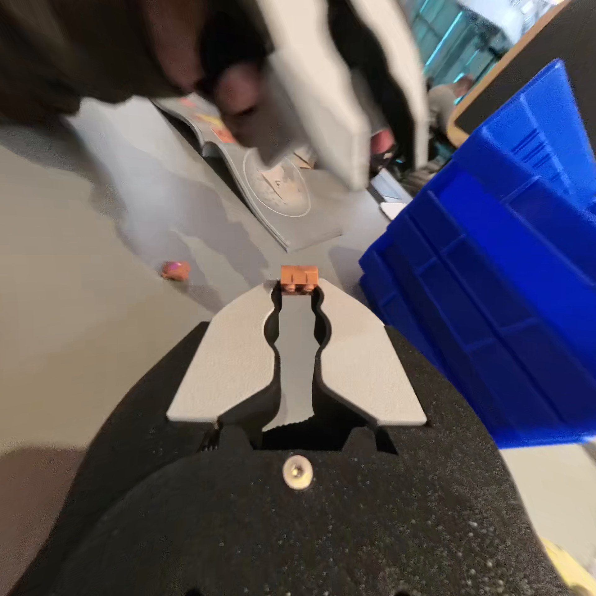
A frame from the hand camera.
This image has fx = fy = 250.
1. What's the depth to the spot at pixel column 444, row 111? I need it in meters.
about 3.105 meters
2. If you measured straight from the spot at pixel column 333, row 449 to the spot at pixel column 57, row 131 with a ruler, what would you get? I need it in meters.
about 0.369 meters
3. Tell me the distance from the camera to the spot at pixel column 333, row 449. I need it in meters.
about 0.167 meters
4. Looking at this photo, what's the depth of the spot at pixel column 548, row 261? I need it in meters.
about 0.155 meters
